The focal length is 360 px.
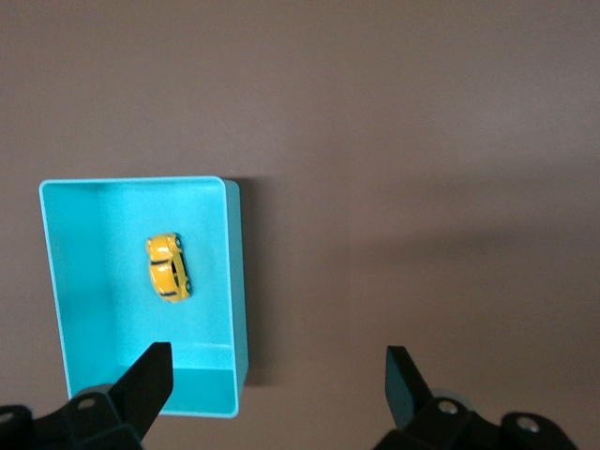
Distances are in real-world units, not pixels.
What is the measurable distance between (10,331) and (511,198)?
0.81 metres

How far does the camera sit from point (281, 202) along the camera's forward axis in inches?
20.92

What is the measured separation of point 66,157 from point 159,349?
52.7 centimetres

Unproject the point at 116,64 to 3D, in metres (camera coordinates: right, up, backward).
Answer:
(-0.267, 0.237, -0.517)

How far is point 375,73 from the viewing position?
493 mm

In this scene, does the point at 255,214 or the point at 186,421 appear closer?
the point at 255,214

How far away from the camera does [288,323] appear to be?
56.1 centimetres

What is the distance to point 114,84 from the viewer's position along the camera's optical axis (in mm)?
522

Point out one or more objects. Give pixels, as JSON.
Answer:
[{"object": "bin", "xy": [229, 281]}]

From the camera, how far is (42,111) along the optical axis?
1.759 ft

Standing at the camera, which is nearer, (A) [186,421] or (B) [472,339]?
(B) [472,339]

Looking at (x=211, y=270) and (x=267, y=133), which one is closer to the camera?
(x=267, y=133)

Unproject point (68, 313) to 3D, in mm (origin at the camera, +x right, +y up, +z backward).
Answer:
(-315, -114, -485)

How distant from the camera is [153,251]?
1.745 ft

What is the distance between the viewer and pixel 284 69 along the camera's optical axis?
501 millimetres

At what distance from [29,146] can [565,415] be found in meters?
0.91

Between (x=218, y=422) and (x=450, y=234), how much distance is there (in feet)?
1.56

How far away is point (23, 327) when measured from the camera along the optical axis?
59.7cm
